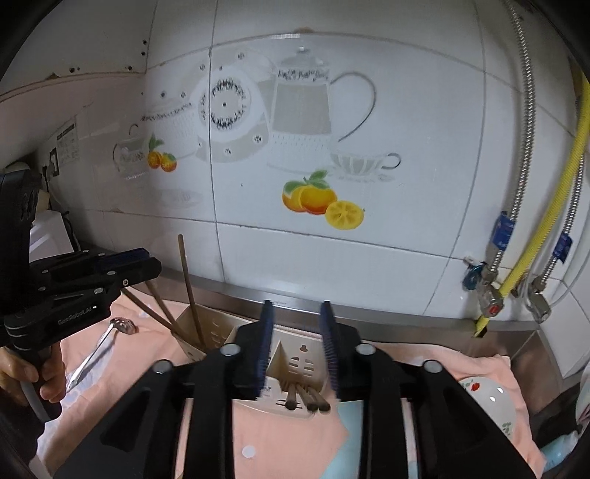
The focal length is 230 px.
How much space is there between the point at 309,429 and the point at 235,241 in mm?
302

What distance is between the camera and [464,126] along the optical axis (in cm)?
16.9

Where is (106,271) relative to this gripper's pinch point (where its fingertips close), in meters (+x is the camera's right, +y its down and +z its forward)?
(-0.150, -0.020, 0.005)

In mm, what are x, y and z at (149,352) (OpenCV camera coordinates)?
(-273, 192, 336)

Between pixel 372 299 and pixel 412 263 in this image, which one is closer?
pixel 412 263

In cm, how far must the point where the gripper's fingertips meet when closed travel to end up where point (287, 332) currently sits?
14.1

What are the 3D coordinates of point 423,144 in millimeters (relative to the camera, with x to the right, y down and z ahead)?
(140, -115, 196)

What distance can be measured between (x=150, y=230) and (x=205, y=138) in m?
0.210

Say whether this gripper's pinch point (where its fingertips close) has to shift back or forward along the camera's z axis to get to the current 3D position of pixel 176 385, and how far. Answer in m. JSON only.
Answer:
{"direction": "back", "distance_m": 0.067}

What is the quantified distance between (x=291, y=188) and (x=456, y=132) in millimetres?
209

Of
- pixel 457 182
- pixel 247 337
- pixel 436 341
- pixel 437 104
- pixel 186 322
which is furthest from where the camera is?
pixel 436 341

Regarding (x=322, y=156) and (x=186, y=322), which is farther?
(x=186, y=322)

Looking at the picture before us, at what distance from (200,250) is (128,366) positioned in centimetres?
27.3

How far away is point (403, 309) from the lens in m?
0.311

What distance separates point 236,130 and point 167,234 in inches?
8.55

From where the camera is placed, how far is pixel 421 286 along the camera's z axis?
285mm

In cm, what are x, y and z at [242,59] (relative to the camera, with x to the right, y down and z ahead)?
(-6.0, -22.1, 18.8)

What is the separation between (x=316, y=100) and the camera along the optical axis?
0.661 ft

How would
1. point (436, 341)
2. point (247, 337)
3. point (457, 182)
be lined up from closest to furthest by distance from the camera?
point (247, 337) < point (457, 182) < point (436, 341)

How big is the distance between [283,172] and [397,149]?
0.433ft

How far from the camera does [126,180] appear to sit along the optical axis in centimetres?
31.1

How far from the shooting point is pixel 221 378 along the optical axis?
0.216 ft

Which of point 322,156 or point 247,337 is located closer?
point 247,337

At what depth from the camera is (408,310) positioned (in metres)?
0.310

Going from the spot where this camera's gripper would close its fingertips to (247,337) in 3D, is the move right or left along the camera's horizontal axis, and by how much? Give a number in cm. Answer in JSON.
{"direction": "left", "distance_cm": 2.2}

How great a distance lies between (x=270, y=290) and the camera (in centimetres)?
35.2

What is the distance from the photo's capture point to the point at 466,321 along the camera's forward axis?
28.7 cm
